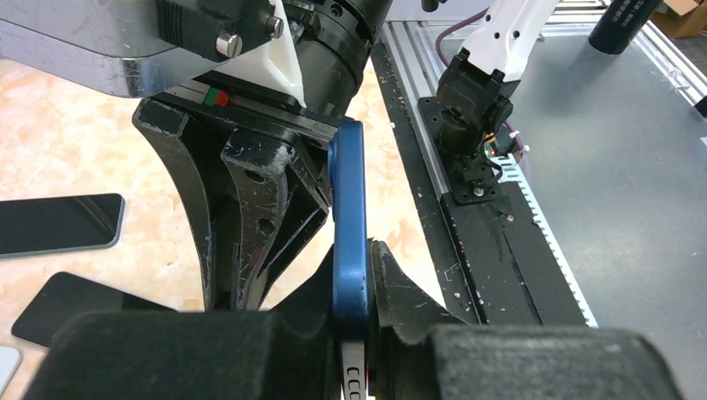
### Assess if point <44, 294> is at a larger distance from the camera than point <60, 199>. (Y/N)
N

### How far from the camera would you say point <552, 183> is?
52.8cm

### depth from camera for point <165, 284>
41.1cm

